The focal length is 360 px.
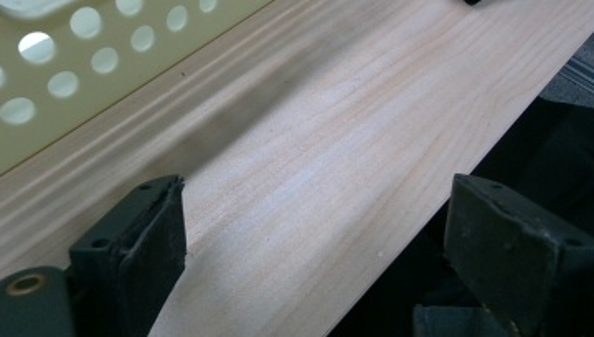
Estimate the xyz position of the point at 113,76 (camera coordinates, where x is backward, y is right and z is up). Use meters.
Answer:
(-0.120, -0.063, 0.031)

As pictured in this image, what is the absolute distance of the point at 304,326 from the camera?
0.099 metres

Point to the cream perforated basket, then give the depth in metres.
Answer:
[61,45], 0.098 metres

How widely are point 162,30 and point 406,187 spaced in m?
0.101

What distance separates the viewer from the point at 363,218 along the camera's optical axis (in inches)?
4.60

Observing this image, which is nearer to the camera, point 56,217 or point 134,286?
point 134,286

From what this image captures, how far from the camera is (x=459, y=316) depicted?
18.6 centimetres

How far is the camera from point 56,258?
0.098m

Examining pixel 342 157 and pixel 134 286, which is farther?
pixel 342 157

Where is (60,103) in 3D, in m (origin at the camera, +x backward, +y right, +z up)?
(-0.110, -0.075, 0.021)

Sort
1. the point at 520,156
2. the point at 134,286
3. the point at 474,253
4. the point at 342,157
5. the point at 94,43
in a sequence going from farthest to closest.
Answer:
the point at 520,156 > the point at 342,157 > the point at 94,43 > the point at 474,253 > the point at 134,286

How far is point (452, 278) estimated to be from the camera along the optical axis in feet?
0.639

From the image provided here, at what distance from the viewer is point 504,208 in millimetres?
77

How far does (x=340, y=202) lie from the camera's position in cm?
11.9

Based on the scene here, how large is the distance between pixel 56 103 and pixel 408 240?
0.392 feet

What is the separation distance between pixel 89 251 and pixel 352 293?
2.84 inches

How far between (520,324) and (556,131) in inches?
9.23

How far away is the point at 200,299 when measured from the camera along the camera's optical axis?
9.9 cm
